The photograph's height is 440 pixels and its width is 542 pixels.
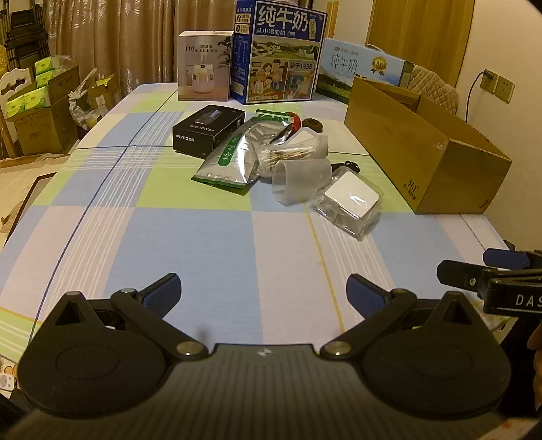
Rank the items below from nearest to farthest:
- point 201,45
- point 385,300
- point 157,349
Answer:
point 157,349, point 385,300, point 201,45

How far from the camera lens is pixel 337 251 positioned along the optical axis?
268mm

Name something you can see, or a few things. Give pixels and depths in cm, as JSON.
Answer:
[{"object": "white humidifier box", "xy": [205, 66], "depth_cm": 52.7}, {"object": "frosted plastic cup", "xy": [300, 181], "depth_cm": 30.4}, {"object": "tall blue milk carton", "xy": [279, 54], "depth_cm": 53.4}, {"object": "black FLYCO box", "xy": [208, 130], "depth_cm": 36.9}, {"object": "open cardboard box", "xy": [423, 152], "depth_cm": 30.3}, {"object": "pale blue carton", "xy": [362, 68], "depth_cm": 61.4}]

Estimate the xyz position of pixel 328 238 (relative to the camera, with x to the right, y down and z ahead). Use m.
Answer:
(0.073, 0.028, 0.280)

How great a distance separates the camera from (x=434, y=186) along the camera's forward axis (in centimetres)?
30.0

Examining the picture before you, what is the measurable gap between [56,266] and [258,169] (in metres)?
0.283

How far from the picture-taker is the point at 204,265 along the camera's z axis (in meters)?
0.237

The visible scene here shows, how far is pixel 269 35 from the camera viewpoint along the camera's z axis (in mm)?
485

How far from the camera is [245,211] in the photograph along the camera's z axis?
302 mm

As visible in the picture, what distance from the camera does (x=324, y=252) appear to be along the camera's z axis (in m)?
0.264

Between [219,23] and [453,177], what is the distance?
5.042ft

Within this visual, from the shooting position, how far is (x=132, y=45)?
1182 mm

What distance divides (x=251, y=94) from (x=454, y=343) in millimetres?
630

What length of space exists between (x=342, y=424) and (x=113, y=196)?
34.5 centimetres

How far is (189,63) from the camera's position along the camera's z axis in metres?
0.518

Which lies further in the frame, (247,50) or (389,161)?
(247,50)

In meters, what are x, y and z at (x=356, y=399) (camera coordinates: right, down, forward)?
(0.020, 0.040, 0.041)

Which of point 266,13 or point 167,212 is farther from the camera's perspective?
point 266,13
